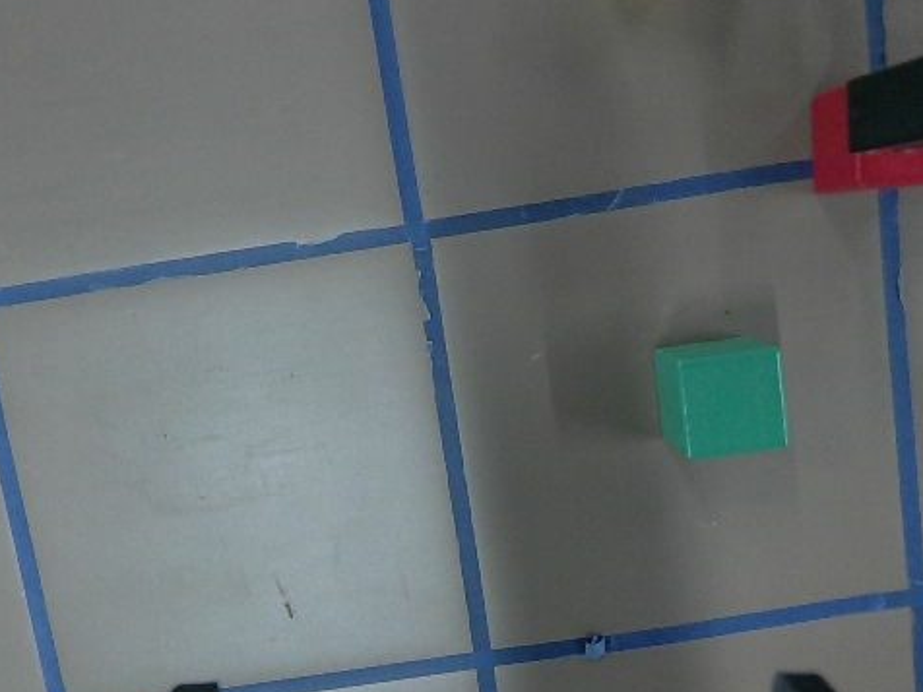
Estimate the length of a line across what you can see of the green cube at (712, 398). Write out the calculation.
Real size ≈ 6.0 cm
Opposite edges: (659, 405), (782, 390)
Size in pixels = √((782 − 659)² + (405 − 390)²) = 124 px
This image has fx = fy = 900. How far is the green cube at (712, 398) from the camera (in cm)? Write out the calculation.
Distance = focal length × real size ÷ size in pixels = 900 × 6.0 ÷ 124 = 43.5 cm
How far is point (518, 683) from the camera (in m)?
0.501
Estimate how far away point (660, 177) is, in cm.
46.0
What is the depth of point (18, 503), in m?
0.488
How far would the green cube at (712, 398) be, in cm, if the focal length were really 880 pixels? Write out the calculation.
Distance = focal length × real size ÷ size in pixels = 880 × 6.0 ÷ 124 = 42.6 cm
